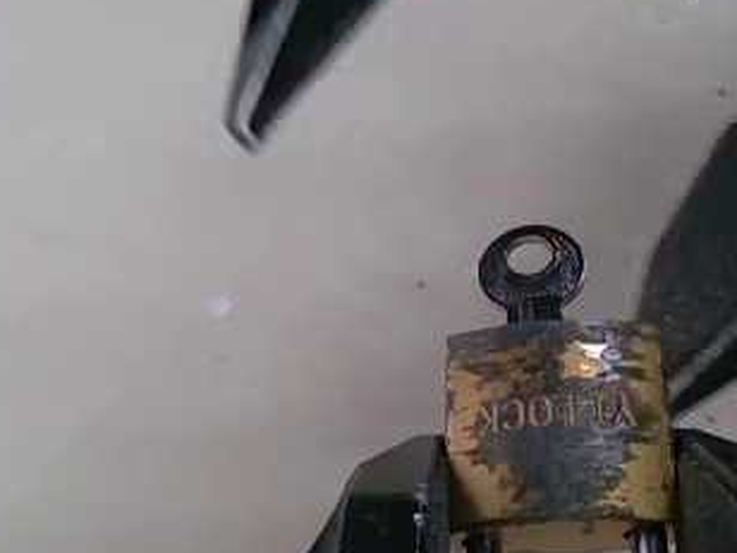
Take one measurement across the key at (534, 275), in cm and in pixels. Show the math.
Actual size ≈ 1.2 cm
Edges: (479, 275), (582, 275)
Size in pixels = 582 - 479 = 103 px
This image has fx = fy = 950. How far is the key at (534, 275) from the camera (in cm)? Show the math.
Distance from the camera = focal length × actual size / size in pixels = 950 × 1.2 / 103 = 11.1 cm
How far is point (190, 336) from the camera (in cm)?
18.4
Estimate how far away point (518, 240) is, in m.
0.11
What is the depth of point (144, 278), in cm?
19.4
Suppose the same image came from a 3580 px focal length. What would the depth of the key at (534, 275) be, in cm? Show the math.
Distance from the camera = focal length × actual size / size in pixels = 3580 × 1.2 / 103 = 41.7 cm
